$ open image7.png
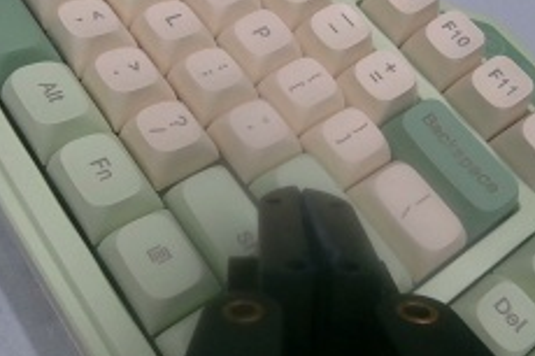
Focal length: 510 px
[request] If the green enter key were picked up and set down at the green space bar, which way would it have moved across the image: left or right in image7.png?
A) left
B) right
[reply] A
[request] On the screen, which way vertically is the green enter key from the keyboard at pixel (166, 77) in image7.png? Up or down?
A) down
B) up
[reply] A
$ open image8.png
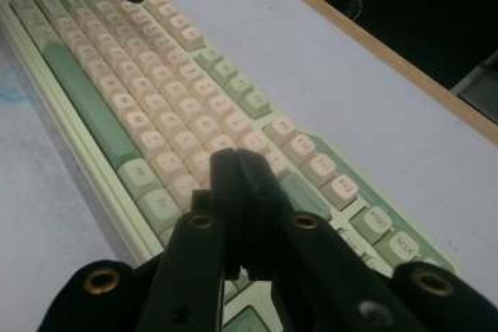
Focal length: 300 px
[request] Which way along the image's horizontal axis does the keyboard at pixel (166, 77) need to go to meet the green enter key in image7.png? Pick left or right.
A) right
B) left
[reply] A
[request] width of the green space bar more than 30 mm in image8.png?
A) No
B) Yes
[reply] A
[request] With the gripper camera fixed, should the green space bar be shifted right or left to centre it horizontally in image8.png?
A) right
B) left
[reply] A
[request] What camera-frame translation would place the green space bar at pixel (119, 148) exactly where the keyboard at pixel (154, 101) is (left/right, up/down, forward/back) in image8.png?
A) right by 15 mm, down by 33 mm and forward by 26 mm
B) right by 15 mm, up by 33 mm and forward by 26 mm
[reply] B
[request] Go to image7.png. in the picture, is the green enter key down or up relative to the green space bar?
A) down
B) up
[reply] A
